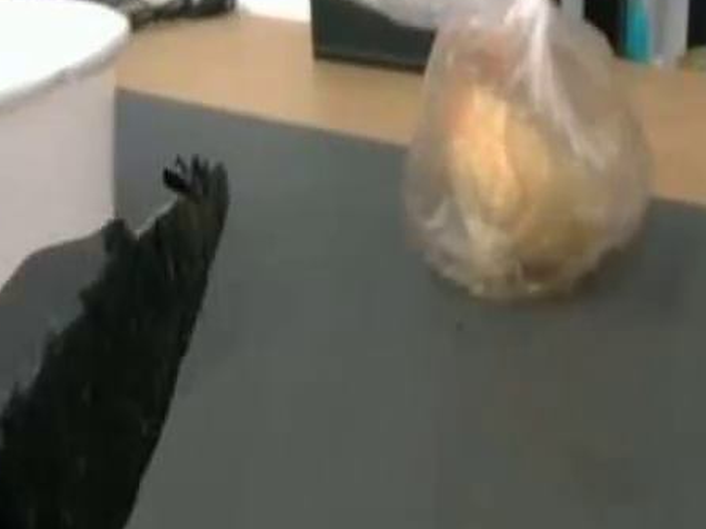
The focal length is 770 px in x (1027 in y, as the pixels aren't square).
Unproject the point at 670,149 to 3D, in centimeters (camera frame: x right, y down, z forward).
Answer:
(21.2, -5.7, 48.7)

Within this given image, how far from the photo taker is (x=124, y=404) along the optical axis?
10.3 cm

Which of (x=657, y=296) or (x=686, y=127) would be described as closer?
(x=657, y=296)

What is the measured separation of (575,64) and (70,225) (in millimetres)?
205

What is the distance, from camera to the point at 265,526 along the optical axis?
280 mm

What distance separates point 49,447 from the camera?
0.292 ft

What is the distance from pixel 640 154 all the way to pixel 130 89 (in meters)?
0.459

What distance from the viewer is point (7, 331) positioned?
9.4cm

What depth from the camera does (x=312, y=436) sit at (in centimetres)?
31.2

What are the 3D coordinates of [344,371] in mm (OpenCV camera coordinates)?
(-2, 34, 339)

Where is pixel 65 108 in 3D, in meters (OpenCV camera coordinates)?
(-0.104, -0.044, 0.302)

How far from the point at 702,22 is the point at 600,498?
1150 mm

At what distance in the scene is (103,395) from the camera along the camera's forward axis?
99mm

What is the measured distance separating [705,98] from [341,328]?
360mm

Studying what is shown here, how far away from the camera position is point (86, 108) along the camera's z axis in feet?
1.038

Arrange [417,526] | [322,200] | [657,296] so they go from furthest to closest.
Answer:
1. [322,200]
2. [657,296]
3. [417,526]

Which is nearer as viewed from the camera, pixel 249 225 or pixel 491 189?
pixel 491 189

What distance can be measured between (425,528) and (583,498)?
5.6cm

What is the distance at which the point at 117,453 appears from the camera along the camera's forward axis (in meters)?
0.101

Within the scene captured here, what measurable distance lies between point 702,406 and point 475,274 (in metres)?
0.104

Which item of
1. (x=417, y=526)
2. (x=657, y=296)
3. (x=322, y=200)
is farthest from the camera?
(x=322, y=200)

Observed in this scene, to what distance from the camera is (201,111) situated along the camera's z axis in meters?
0.598
